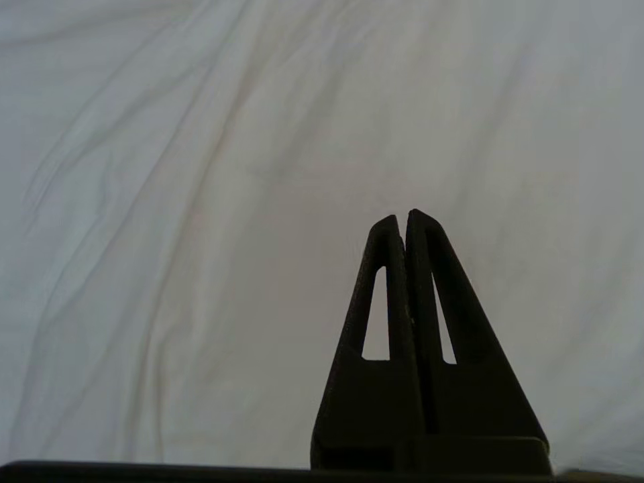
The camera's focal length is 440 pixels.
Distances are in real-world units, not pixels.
I want to know how far the spot at pixel (569,386) is from the spot at pixel (622,208). Round it.
Looks like 4 inches.
What is the distance between the camera and the spot at pixel (569,386)? Round it.
About 8 inches from the camera.
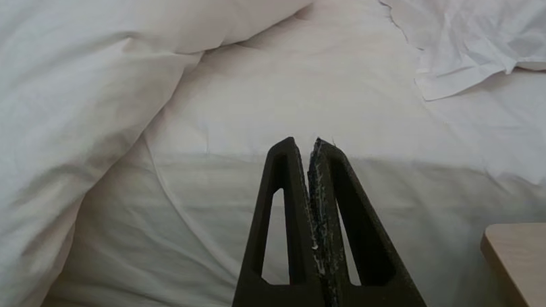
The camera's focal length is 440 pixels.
I want to know how far the spot at pixel (133,9) is from the spot at pixel (362,77). Round it.
Looks like 11 inches.
What is the distance between the camera and the spot at pixel (133,9)? Round it.
About 19 inches from the camera.
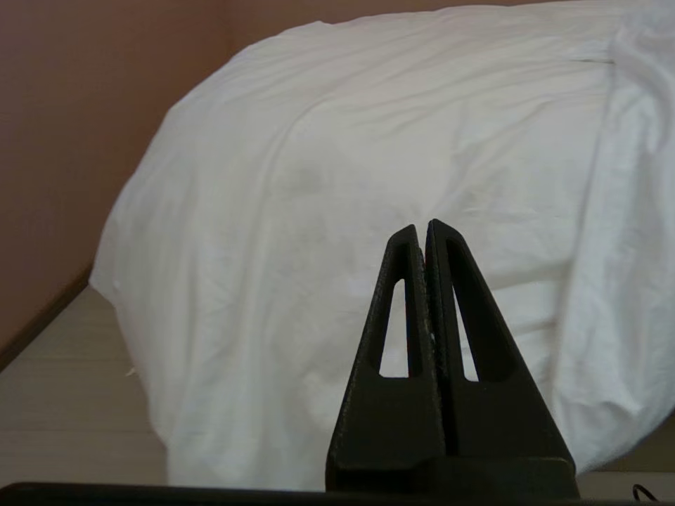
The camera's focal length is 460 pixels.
I want to know how far the spot at pixel (330,310) is from the spot at pixel (256,307). Round it.
Looks like 3 inches.
What is the distance between the camera and the spot at pixel (117,341)? Round it.
About 48 inches from the camera.
